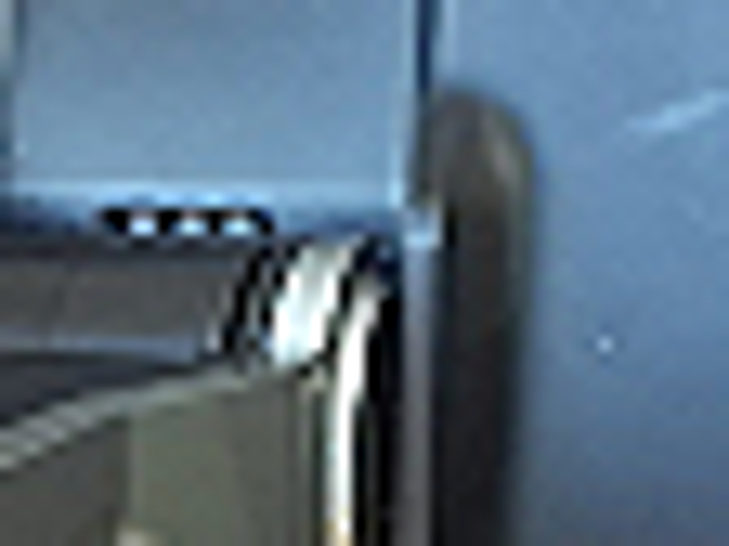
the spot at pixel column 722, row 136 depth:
38 cm
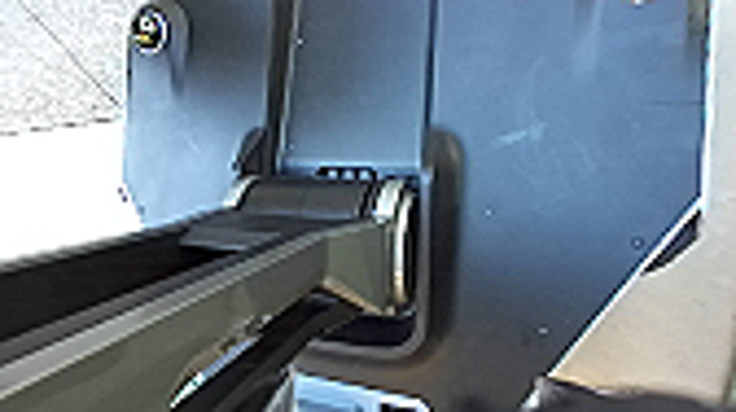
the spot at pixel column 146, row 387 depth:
13 cm
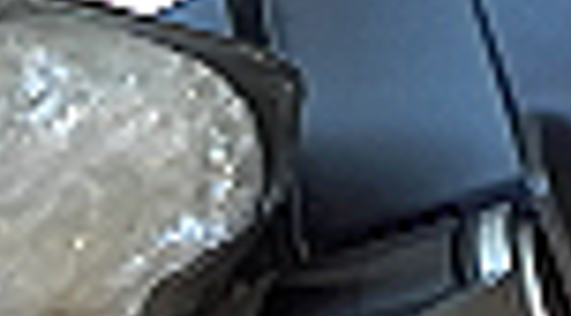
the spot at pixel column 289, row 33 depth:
54 cm
